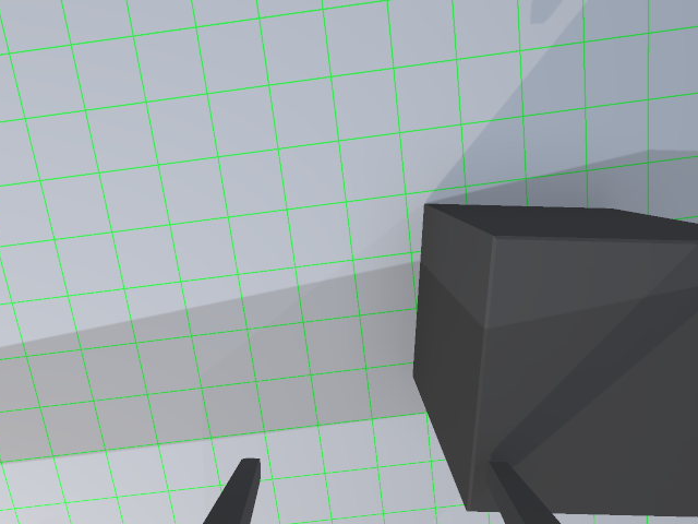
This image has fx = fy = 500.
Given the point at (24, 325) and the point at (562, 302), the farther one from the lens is the point at (24, 325).
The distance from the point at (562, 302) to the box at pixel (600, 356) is 0.02m.
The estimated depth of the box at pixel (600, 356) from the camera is 0.14m.
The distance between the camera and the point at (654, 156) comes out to 0.22m.
